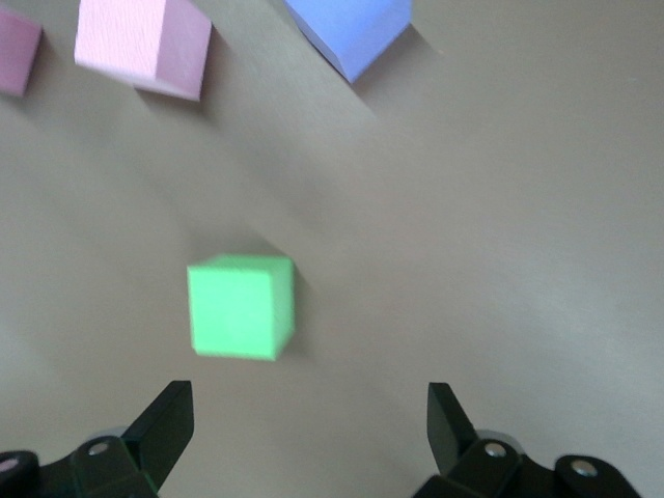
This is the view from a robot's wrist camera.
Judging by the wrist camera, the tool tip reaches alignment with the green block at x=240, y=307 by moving up.
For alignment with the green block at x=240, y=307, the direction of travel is left.
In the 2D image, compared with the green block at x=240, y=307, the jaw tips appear lower.
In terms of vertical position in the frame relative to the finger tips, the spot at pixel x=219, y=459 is further down.
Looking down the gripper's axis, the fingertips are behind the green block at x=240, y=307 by 117 mm.
